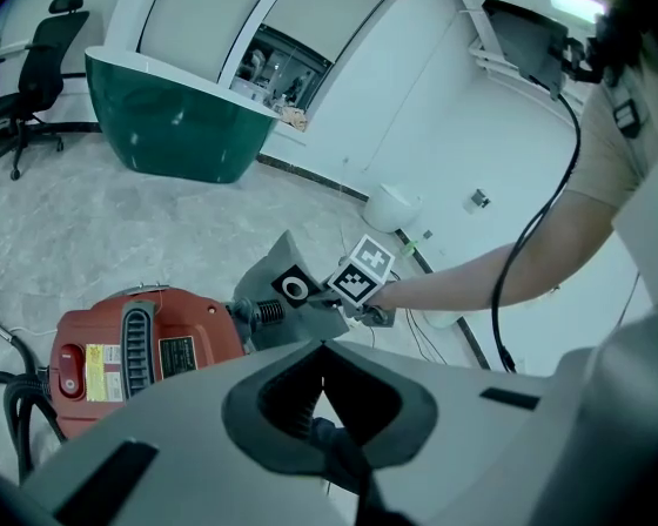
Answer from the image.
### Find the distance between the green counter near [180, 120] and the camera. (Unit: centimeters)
54.3

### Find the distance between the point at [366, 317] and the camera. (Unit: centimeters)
31.8

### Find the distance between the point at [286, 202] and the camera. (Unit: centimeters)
129.0

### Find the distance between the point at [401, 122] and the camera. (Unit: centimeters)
164.3

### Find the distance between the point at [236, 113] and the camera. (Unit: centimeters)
65.3

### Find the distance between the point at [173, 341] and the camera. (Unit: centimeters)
14.7

